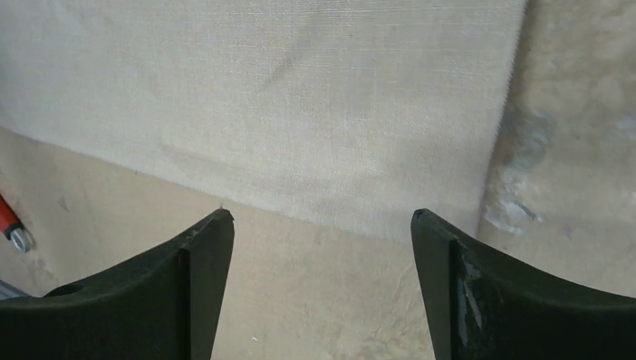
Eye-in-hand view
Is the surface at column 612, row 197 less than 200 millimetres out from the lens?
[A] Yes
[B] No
[A] Yes
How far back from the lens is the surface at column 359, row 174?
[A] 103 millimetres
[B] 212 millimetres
[B] 212 millimetres
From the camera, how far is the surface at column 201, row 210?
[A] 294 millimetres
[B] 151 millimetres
[A] 294 millimetres
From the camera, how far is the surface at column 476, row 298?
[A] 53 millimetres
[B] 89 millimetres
[B] 89 millimetres
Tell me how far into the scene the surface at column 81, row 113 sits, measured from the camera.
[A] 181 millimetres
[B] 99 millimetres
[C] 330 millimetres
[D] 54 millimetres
[C] 330 millimetres
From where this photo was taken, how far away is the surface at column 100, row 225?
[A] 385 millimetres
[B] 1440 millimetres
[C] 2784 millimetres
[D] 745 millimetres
[A] 385 millimetres
